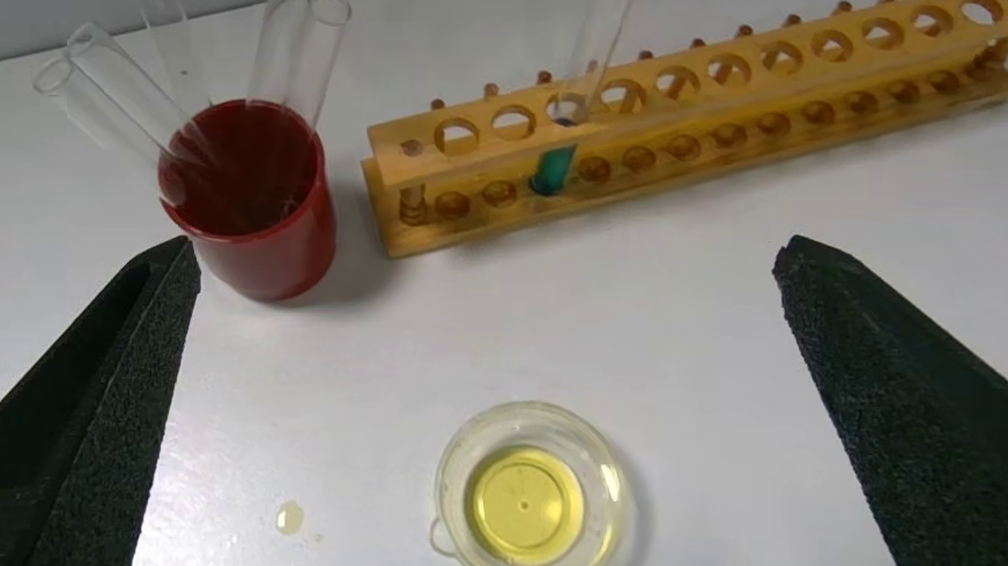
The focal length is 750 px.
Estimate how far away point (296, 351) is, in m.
0.420
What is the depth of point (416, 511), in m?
0.385
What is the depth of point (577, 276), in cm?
43.6
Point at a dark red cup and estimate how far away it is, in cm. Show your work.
Position in the image: (244, 186)
Endpoints: (229, 100), (264, 300)
Size in pixels = √((264 - 229)² + (300 - 100)²) = 203 px
True size ≈ 11.0 cm
Distance = focal length × true size / size in pixels = 750 × 11.0 / 203 = 40.6 cm
